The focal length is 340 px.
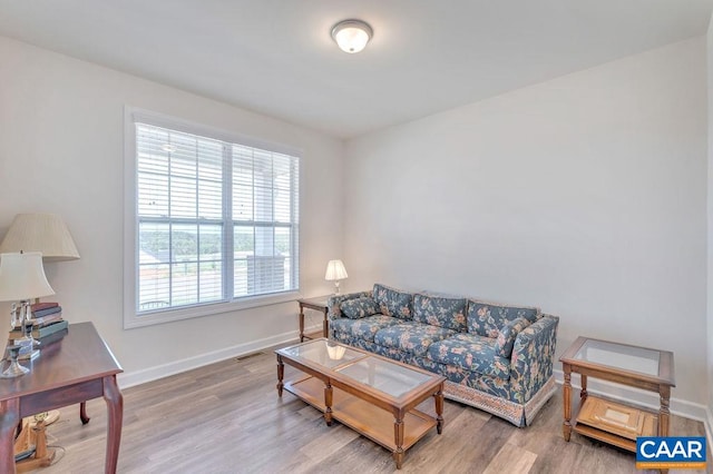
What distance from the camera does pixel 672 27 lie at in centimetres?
232

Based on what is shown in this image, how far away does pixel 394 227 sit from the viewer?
437cm

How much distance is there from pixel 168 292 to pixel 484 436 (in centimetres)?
300

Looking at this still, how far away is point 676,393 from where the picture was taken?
2533 millimetres

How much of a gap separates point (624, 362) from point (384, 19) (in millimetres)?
2720

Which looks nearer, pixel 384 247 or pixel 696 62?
pixel 696 62

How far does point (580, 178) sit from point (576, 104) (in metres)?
0.66

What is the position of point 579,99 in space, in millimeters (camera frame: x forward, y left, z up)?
(2926, -1942, 1196)

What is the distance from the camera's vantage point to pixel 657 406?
8.52 ft

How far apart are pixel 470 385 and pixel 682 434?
1366mm

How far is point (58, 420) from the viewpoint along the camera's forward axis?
8.03ft

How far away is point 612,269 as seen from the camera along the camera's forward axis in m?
2.79

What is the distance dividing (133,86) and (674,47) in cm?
444

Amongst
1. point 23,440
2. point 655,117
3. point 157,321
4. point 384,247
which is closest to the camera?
point 23,440

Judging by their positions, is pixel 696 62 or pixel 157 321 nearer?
pixel 696 62

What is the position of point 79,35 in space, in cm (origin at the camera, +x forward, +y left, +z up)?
(245, 201, 147)

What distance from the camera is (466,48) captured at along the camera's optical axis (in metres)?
2.57

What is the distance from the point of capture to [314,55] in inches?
105

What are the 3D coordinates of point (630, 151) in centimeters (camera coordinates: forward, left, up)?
(270, -219, 68)

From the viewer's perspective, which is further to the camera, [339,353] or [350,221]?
[350,221]

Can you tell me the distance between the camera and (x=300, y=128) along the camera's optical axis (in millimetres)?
4406

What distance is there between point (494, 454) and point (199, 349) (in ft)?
9.43

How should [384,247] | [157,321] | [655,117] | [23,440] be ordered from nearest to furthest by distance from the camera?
[23,440]
[655,117]
[157,321]
[384,247]
